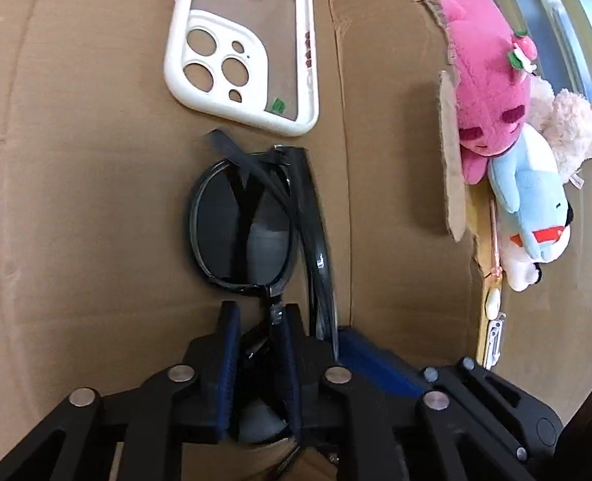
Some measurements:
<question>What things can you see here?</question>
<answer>A cardboard box holding dark sunglasses and a white phone case, some plush toys beside it, and a black gripper.</answer>
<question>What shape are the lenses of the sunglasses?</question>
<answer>Round</answer>
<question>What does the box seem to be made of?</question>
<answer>It seems to be made of brown cardboard.</answer>
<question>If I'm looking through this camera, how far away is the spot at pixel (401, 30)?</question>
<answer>Judging by eye, the spot at pixel (401, 30) is 145 mm from the camera.</answer>
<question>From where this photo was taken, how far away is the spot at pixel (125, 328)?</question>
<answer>Judging by eye, the spot at pixel (125, 328) is 99 mm from the camera.</answer>
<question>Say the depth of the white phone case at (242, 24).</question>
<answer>Looking through the camera, the white phone case at (242, 24) is about 124 mm away.</answer>
